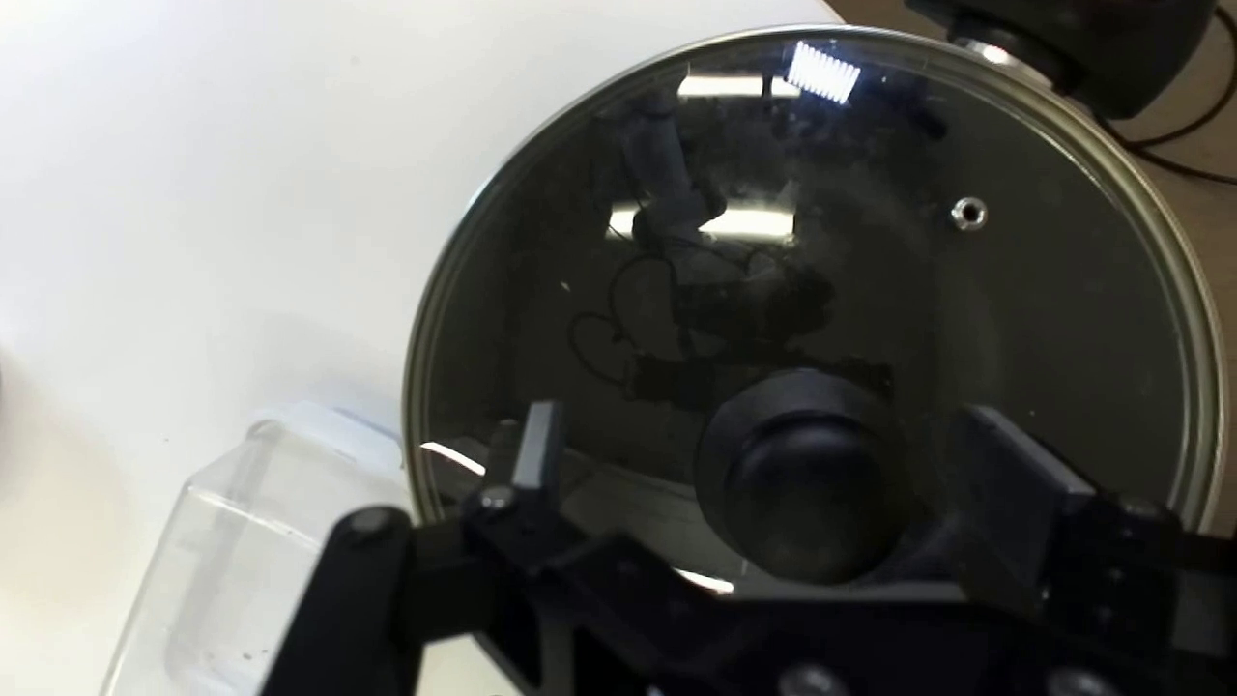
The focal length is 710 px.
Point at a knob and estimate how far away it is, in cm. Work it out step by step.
Pixel: (812, 483)
Opposite edges: (778, 372), (823, 584)
Size in pixels = sqrt((823 - 778)^2 + (584 - 372)^2) = 217 px
Real size: about 5.7 cm
Distance from the camera = focal length * real size / size in pixels = 710 * 5.7 / 217 = 18.6 cm
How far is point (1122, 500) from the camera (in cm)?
11.9
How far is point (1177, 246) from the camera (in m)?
0.20
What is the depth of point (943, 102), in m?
0.21
